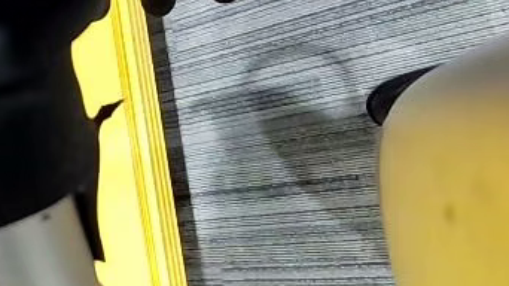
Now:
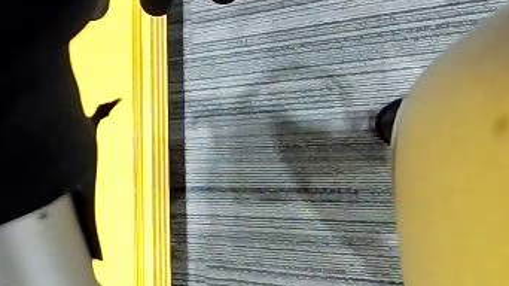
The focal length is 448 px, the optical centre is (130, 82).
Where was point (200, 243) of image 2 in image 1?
[211, 248]
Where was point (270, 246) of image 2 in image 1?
[280, 242]
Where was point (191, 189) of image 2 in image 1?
[195, 195]
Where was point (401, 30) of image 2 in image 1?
[378, 14]
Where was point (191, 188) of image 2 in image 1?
[195, 194]
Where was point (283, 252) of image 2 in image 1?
[294, 246]
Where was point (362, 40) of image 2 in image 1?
[342, 28]
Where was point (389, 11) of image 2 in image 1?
out of view
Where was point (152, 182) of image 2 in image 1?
[156, 198]
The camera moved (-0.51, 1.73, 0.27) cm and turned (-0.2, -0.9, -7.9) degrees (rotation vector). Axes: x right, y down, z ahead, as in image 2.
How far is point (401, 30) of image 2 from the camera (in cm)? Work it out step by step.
Match in image 1: (378, 14)
Lens distortion: small
Without the rotation = (378, 14) rotated by (0.2, 0.9, 7.9) degrees = (395, 47)
Parallax in y = 47 - 30 = 17 px
Pixels from centre = 47 - 82 = -35 px
Depth = (focal length * move down - pixels from centre * move ahead) / parallax = (448 * 1.73 - (-35) * 0.27) / 17 = (775.04 - (-9.45)) / 17 = 784.49 / 17 = 46.1 cm
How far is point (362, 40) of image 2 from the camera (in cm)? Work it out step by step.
Match in image 1: (342, 28)
Lens distortion: small
Without the rotation = (342, 28) rotated by (0.2, 0.9, 7.9) degrees = (356, 56)
Parallax in y = 56 - 40 = 16 px
Pixels from centre = 56 - 82 = -26 px
Depth = (focal length * move down - pixels from centre * move ahead) / parallax = (448 * 1.73 - (-26) * 0.27) / 16 = (775.04 - (-7.02)) / 16 = 782.06 / 16 = 48.9 cm
